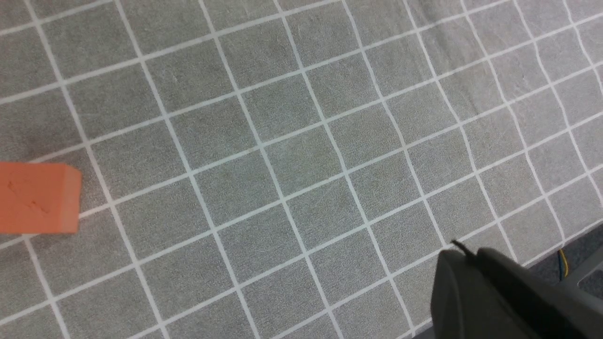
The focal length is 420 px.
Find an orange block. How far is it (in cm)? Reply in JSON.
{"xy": [35, 198], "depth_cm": 21.3}
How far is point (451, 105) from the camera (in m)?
0.329
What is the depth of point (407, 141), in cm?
31.4
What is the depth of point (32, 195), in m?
0.213
